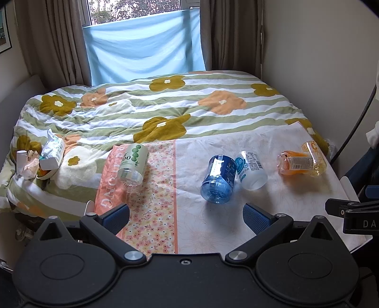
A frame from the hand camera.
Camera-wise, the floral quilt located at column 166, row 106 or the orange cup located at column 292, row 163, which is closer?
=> The orange cup is in front.
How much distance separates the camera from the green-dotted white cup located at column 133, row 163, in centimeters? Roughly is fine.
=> Looks like 37 centimeters.
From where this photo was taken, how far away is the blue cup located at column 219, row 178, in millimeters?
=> Somewhere near 326 millimeters.
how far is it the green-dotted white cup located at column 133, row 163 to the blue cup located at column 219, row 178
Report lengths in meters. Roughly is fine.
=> roughly 0.19 meters
